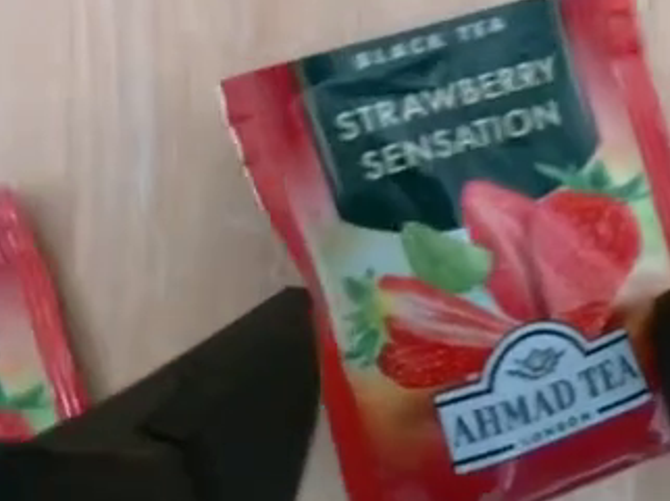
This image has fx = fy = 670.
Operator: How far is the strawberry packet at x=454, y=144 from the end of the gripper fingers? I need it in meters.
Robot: 0.029
